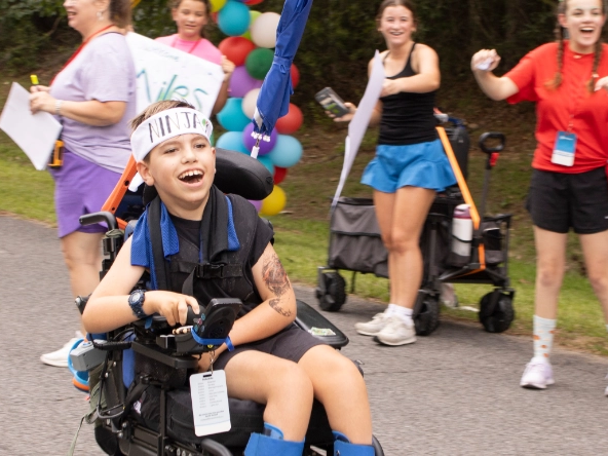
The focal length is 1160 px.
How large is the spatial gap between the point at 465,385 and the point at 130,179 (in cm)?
213

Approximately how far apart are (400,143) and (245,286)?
9.73ft

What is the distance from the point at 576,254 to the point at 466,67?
18.9 ft

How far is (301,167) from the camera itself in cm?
1555

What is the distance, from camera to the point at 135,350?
3511 millimetres

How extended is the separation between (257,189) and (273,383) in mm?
764

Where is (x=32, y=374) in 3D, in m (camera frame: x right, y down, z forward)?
(-1.27, 0.68, 5.44)

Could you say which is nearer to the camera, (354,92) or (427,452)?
(427,452)

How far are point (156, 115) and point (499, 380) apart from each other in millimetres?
2812

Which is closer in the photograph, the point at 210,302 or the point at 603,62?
the point at 210,302

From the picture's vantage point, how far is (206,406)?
326cm

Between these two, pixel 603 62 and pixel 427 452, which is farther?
pixel 603 62

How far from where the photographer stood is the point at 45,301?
23.1 ft

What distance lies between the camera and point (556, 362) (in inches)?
244

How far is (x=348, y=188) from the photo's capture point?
46.0 ft

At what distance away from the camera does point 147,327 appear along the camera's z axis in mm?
3404

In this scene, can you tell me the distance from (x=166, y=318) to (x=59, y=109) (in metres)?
2.20

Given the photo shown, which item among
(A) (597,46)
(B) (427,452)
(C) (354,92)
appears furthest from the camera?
(C) (354,92)

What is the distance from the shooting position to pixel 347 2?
45.1ft

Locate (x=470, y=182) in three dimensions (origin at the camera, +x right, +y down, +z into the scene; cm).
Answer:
(197, -54, 1367)

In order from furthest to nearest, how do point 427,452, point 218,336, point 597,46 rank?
point 597,46
point 427,452
point 218,336

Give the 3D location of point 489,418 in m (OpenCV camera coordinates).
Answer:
(0.82, 0.84, 5.11)

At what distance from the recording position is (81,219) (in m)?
3.89
